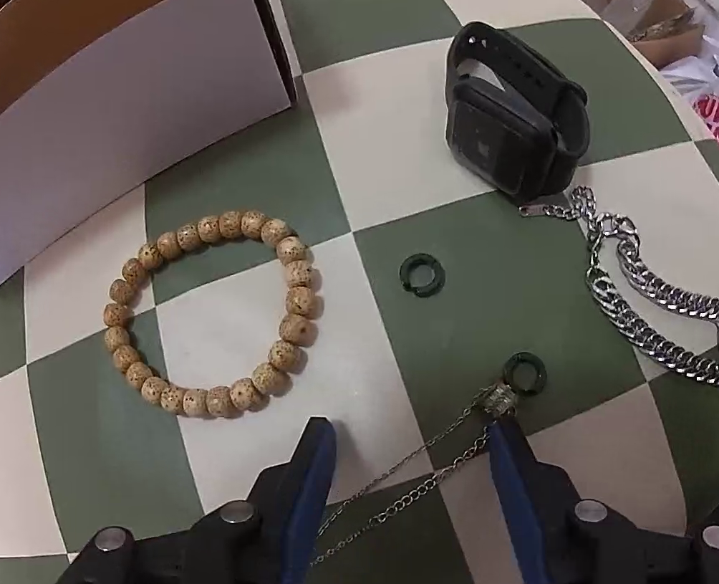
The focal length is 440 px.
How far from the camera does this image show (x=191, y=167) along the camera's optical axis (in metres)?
0.16

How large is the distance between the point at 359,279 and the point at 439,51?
0.10 metres

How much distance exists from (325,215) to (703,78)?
61.3cm

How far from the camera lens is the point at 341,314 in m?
0.13

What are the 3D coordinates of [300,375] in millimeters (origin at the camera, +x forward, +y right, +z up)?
(130, -18, -25)

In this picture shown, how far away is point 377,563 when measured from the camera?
0.11 meters

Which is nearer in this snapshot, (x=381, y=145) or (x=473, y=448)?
(x=473, y=448)

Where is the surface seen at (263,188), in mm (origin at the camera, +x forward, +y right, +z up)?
(151, -35, 37)

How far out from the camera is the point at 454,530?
0.11m

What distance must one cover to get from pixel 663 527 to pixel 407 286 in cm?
11.6

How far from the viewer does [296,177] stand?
0.494 ft

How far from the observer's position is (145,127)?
136 mm

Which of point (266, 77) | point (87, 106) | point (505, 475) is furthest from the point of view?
point (266, 77)

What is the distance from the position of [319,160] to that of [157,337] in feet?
0.27

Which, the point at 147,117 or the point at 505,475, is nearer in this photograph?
the point at 505,475

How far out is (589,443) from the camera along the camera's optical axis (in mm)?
113

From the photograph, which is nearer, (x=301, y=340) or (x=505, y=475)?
(x=505, y=475)

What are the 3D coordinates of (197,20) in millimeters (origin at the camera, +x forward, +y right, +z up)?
(107, -51, 81)

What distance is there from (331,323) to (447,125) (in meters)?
0.07

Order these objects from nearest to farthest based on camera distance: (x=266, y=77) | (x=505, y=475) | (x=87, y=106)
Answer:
(x=505, y=475)
(x=87, y=106)
(x=266, y=77)

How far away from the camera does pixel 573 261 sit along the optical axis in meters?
0.13

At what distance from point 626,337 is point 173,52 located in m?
0.17

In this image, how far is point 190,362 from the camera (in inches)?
5.36
